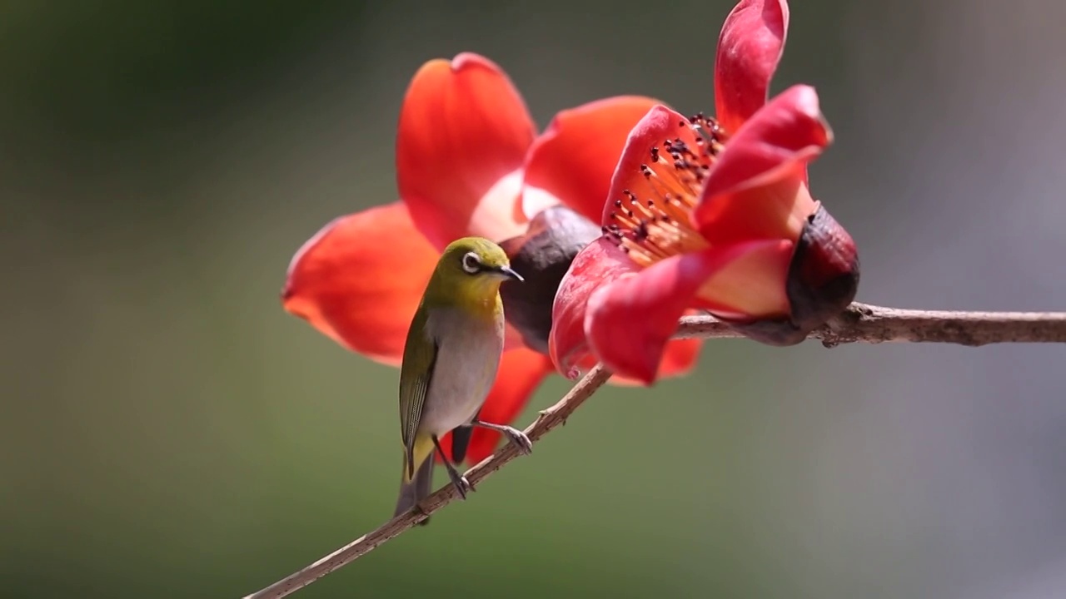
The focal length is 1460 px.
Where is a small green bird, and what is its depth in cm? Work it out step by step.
Position in the image: (451, 363)
Edge pixels: (423, 522), (476, 237)
Size in pixels = √((476 - 423)² + (522 - 237)²) = 290 px
True size ≈ 9.2 cm
Depth = focal length · true size / size in pixels = 1460 · 9.2 / 290 = 46.3 cm
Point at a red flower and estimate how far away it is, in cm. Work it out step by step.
Position in the image: (455, 200)
Edge pixels: (343, 344), (609, 98)
Size in pixels = √((609 - 343)² + (344 - 98)²) = 362 px
True size ≈ 12.0 cm
Depth = focal length · true size / size in pixels = 1460 · 12.0 / 362 = 48.4 cm
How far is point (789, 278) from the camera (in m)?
0.365
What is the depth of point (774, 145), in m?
0.327
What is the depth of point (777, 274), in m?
0.366
